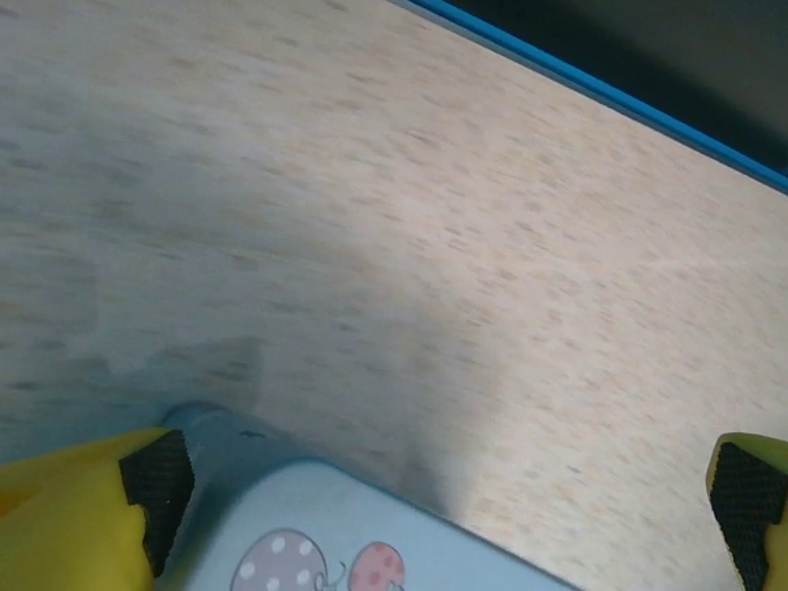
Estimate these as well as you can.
How much should the end effector move right or left, up or down, and forward or back to get to the box lid near 370,550?
1: left: 1.4 cm / up: 2.1 cm / back: 0.3 cm 2: left: 1.4 cm / down: 2.1 cm / back: 0.3 cm
2
